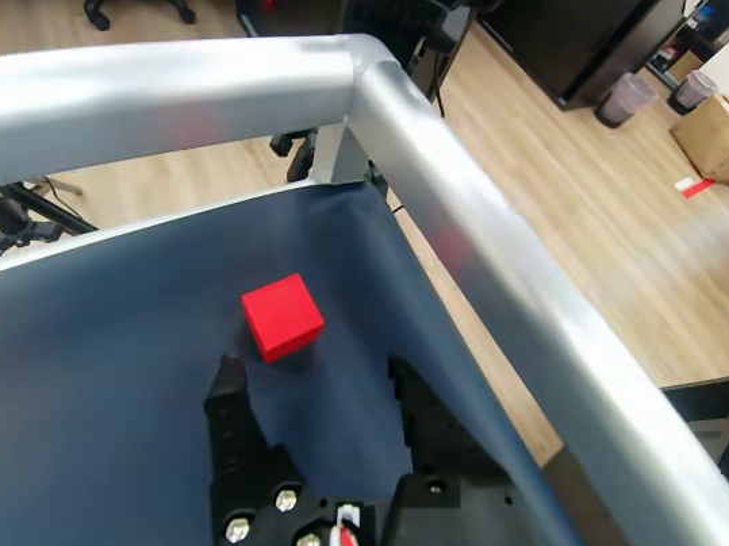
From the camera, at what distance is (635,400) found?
0.10 meters

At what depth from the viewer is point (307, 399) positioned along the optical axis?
0.16 metres

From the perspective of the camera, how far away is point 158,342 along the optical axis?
15.7 cm

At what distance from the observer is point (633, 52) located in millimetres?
2110

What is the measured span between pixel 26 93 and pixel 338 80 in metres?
0.10

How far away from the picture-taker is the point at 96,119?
0.349 feet

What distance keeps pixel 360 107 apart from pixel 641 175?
276.8 centimetres

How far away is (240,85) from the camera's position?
123 mm

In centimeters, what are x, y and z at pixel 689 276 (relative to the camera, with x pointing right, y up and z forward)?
(169.6, -2.0, 171.8)

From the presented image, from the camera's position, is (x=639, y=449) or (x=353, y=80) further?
(x=353, y=80)

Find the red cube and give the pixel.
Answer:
(280, 316)

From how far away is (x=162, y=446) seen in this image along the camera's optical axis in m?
0.14

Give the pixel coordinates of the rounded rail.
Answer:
[388, 104]

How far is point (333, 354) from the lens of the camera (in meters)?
0.17

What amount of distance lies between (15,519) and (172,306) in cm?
9.4

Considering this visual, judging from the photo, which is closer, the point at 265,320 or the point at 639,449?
the point at 639,449

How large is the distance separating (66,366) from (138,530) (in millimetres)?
75

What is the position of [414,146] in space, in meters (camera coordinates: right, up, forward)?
(0.019, 0.048, 0.128)

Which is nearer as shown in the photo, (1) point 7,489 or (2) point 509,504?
(2) point 509,504
